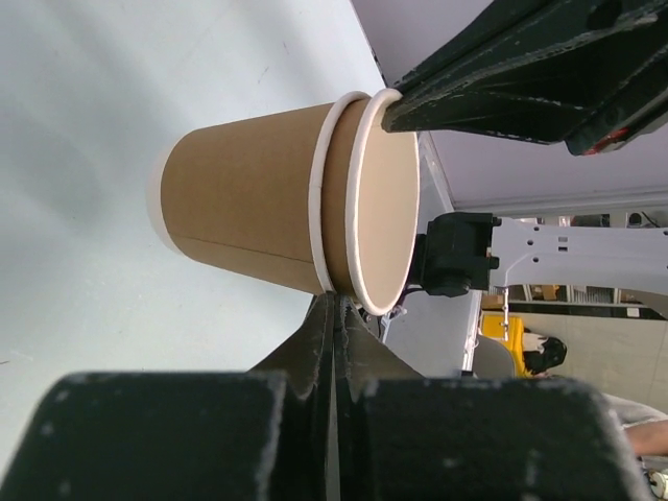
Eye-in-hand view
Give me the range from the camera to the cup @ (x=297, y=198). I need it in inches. Approx. 5.3 in.
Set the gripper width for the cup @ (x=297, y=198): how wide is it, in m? Approx. 0.068 m.
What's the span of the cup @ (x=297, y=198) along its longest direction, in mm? Approx. 114 mm.
